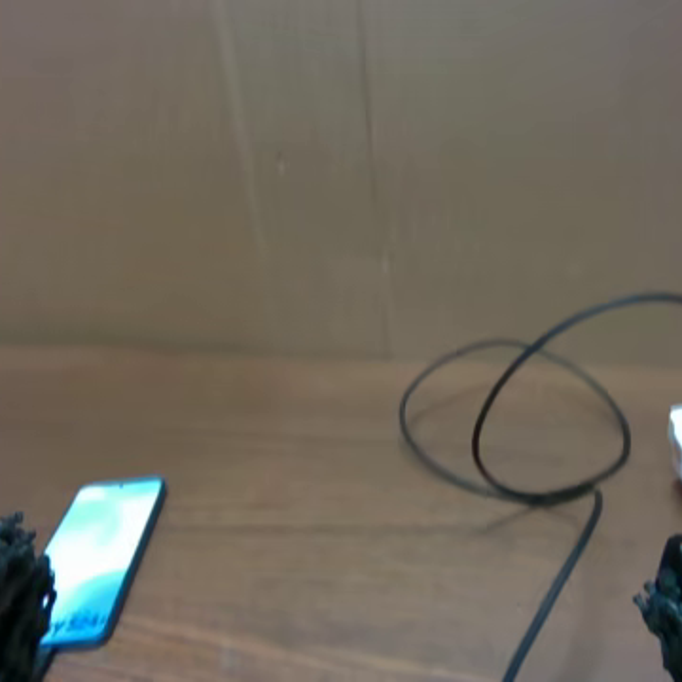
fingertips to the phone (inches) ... 16.7
